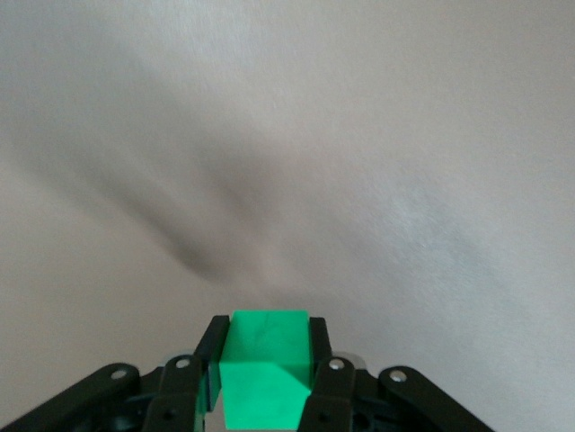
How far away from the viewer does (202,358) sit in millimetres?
124

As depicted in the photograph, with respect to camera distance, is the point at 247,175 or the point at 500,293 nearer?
the point at 247,175

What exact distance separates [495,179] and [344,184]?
0.287ft

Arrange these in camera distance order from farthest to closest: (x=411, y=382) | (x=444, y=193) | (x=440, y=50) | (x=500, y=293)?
(x=500, y=293) > (x=444, y=193) > (x=440, y=50) > (x=411, y=382)

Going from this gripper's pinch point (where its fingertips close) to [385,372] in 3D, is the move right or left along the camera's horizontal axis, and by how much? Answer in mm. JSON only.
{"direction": "right", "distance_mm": 41}

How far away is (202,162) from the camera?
198 millimetres

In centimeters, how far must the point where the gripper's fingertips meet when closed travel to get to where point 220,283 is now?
7.0

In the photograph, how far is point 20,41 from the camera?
178 millimetres

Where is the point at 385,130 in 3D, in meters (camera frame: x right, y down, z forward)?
(0.053, -0.049, 0.192)

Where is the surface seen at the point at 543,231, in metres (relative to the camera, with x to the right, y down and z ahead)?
(0.154, 0.007, 0.210)

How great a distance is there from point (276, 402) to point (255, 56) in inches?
6.43

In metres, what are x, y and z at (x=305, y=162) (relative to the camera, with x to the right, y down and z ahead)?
(0.009, -0.032, 0.198)

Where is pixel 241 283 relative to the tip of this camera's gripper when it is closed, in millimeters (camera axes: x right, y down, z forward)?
(-21, -21, 58)

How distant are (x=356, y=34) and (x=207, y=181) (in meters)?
0.112

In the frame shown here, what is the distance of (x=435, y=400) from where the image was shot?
97 millimetres

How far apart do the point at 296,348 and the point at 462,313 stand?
0.143 m

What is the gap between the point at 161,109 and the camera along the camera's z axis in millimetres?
188

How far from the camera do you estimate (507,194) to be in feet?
0.665

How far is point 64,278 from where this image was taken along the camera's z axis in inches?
8.69

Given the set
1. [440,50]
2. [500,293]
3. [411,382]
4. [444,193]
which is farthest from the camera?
[500,293]

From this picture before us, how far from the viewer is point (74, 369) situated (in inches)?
9.58

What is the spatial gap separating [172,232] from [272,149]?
79mm

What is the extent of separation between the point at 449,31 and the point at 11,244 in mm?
279

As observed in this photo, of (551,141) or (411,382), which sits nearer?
(411,382)

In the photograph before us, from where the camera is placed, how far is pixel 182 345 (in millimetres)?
237

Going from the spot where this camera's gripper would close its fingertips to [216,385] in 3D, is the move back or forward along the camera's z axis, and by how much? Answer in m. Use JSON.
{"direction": "back", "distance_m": 0.030}
